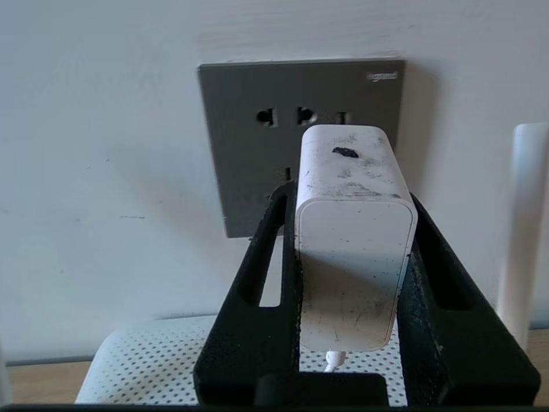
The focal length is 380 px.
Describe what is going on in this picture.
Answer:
A black gripper is holding a scuffed white adapter in front of a dark grey socket plate on a pale wall. Behind the gripper there is a white object covered in small holes, and a white upright piece stands at the right.
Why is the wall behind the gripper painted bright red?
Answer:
The wall isn't red; it is a plain whitish colour.
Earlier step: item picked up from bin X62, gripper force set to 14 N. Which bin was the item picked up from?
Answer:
The item was picked up from bin X62.
The small white boxy adapter at pixel <352, 229>: less than 200 mm from camera? Return a boolean.
Answer:
True
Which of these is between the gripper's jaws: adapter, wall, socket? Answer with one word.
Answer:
Adapter
